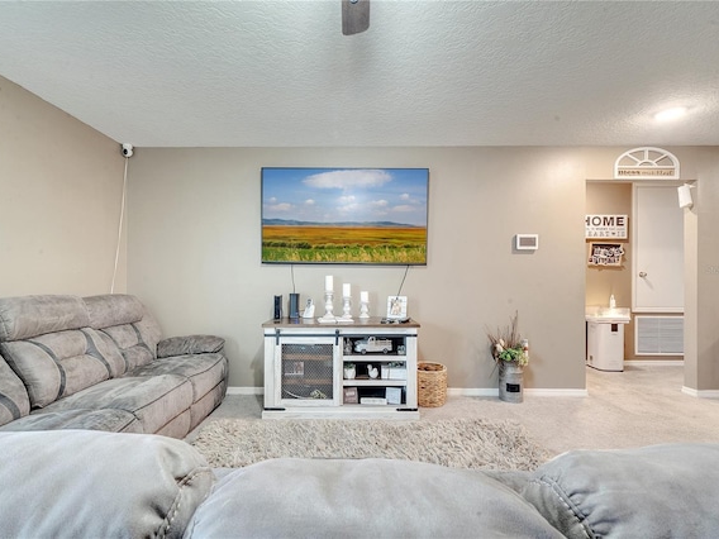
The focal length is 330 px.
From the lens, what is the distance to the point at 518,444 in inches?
95.2

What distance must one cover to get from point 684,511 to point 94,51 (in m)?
2.98

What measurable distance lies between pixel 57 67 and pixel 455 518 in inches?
123

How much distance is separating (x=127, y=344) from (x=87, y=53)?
7.00 feet

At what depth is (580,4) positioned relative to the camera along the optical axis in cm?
170

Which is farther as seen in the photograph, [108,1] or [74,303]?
[74,303]

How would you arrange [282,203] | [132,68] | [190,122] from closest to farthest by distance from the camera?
1. [132,68]
2. [190,122]
3. [282,203]

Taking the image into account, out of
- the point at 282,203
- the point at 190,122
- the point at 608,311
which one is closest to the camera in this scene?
the point at 190,122

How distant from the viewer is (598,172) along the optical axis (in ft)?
11.7

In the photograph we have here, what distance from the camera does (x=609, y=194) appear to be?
4928mm

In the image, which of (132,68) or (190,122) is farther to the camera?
(190,122)

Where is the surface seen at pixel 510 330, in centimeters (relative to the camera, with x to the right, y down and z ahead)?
(159, 65, 356)

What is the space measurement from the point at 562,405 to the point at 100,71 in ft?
15.4

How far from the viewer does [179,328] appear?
3450 mm

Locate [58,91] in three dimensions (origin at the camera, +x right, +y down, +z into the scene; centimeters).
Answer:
(-225, -133, 236)

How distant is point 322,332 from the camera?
9.58 feet

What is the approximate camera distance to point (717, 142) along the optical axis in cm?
347

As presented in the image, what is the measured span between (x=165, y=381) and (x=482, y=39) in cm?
298

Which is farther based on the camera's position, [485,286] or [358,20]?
[485,286]

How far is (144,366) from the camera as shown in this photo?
8.77 ft

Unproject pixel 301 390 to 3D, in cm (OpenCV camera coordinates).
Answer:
(-52, 108, 292)

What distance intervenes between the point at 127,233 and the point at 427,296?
3297mm

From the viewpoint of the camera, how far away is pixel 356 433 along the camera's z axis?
99.1 inches
